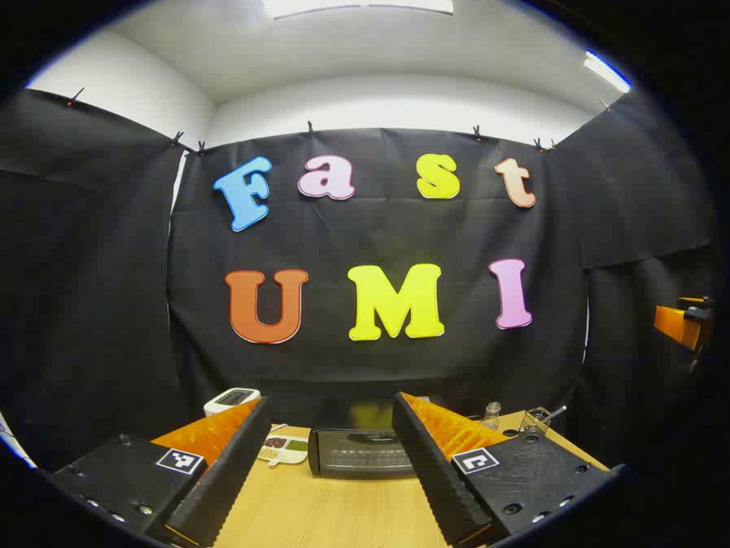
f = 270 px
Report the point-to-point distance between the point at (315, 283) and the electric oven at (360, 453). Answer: 61.0cm
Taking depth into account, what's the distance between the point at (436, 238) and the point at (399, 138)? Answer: 51.8cm
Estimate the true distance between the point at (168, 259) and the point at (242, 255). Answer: 33.3cm
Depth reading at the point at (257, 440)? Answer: 9.6cm
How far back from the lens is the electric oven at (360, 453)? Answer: 43.9cm
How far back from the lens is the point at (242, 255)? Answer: 86.5cm
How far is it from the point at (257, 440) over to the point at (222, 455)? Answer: 3.8cm
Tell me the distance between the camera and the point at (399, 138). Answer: 96.5cm
